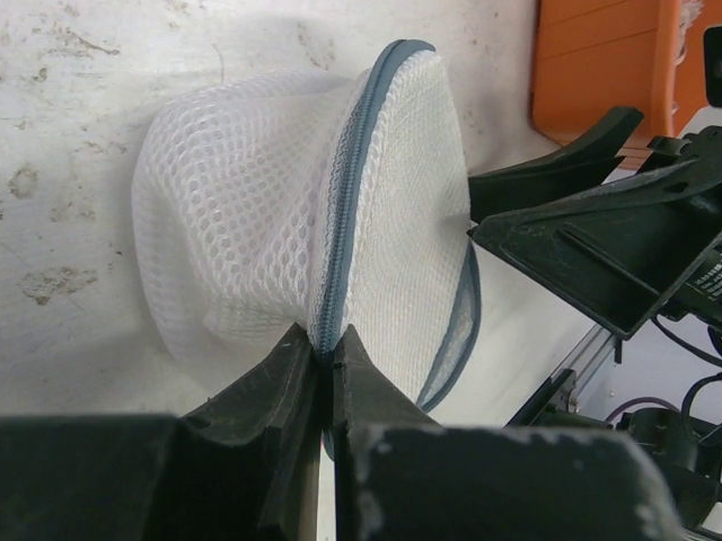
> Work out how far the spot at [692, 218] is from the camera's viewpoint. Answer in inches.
Somewhere near 8.0 inches.
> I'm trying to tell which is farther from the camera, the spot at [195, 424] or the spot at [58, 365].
The spot at [58, 365] is further away.
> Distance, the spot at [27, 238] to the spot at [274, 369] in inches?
That's roughly 3.8 inches.
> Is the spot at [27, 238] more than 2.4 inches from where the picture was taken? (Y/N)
Y
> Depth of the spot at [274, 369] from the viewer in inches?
4.0 inches, roughly.
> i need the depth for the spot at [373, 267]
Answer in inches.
Somewhere near 7.6 inches.
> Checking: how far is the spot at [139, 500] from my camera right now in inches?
The spot at [139, 500] sits about 1.2 inches away.
